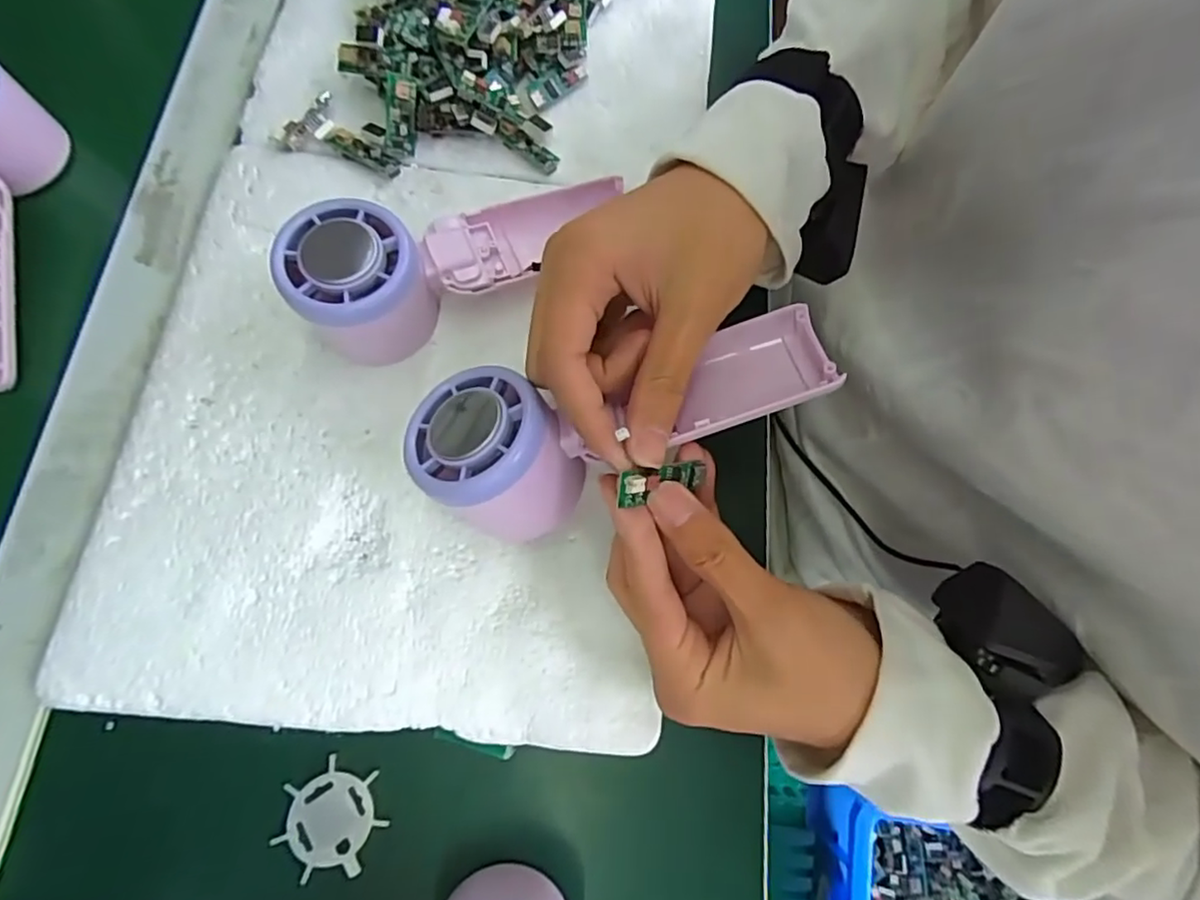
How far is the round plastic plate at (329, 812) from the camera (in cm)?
25.0
